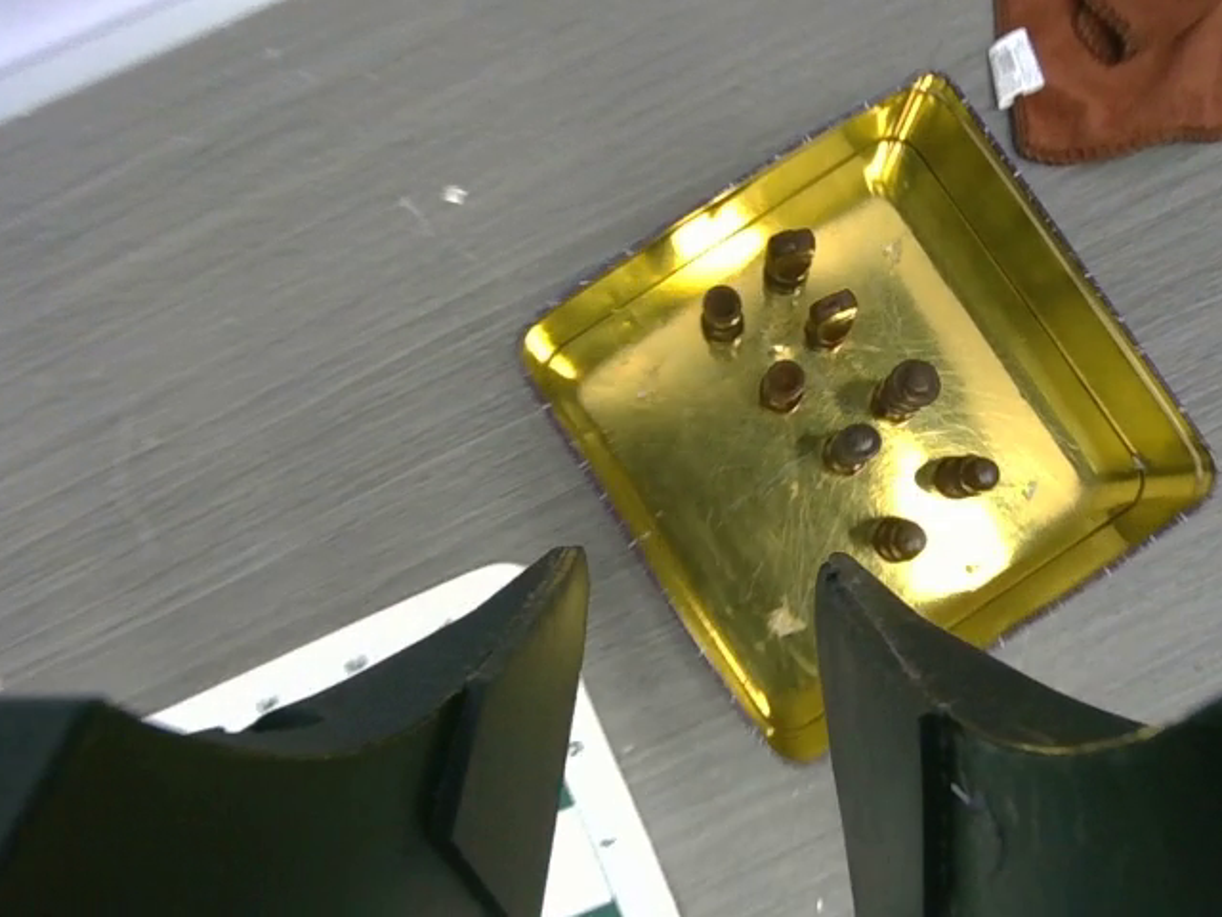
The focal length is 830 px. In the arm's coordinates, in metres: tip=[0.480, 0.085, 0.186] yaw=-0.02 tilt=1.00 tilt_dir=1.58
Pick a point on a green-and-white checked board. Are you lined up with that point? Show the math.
Green-and-white checked board: at (606, 879)
Going straight down, the gripper lands at: (719, 571)
Offset right in the image ≈ -0.043 m
Offset up in the image ≈ -0.114 m
Image right, in the arm's axes = (cos(yaw), sin(yaw)) = (cos(-0.02), sin(-0.02)) = (1.000, -0.020)
Image up, in the arm's axes = (-sin(yaw), cos(yaw)) = (0.020, 1.000)
Move = offset right × image right + offset up × image up = -0.043 × (1.000, -0.020) + (-0.114) × (0.020, 1.000) = (-0.045, -0.113) m
Target = tip + move = (0.480, 0.085) + (-0.045, -0.113) = (0.435, -0.028) m
Distance to move = √((-0.045)² + (-0.113)²) = 0.122 m
Lined up (within 0.02 m)? 0.122 ≥ 0.02, so no
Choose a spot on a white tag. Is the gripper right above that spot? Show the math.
White tag: at (1016, 71)
Going straight down, the gripper lands at: (719, 571)
Offset right in the image ≈ 0.114 m
Offset up in the image ≈ 0.188 m
Image right, in the arm's axes = (cos(yaw), sin(yaw)) = (cos(-0.02), sin(-0.02)) = (1.000, -0.020)
Image up, in the arm's axes = (-sin(yaw), cos(yaw)) = (0.020, 1.000)
Move = offset right × image right + offset up × image up = 0.114 × (1.000, -0.020) + 0.188 × (0.020, 1.000) = (0.118, 0.186) m
Target = tip + move = (0.480, 0.085) + (0.118, 0.186) = (0.598, 0.271) m
Distance to move = √(0.118² + 0.186²) = 0.220 m
Lined up (within 0.02 m)? 0.220 ≥ 0.02, so no
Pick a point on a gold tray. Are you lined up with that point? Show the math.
Gold tray: at (982, 304)
Going straight down, the gripper lands at: (719, 571)
Offset right in the image ≈ 0.100 m
Offset up in the image ≈ 0.100 m
Image right, in the arm's axes = (cos(yaw), sin(yaw)) = (cos(-0.02), sin(-0.02)) = (1.000, -0.020)
Image up, in the arm's axes = (-sin(yaw), cos(yaw)) = (0.020, 1.000)
Move = offset right × image right + offset up × image up = 0.100 × (1.000, -0.020) + 0.100 × (0.020, 1.000) = (0.102, 0.098) m
Target = tip + move = (0.480, 0.085) + (0.102, 0.098) = (0.582, 0.183) m
Distance to move = √(0.102² + 0.098²) = 0.141 m
Lined up (within 0.02 m)? 0.141 ≥ 0.02, so no
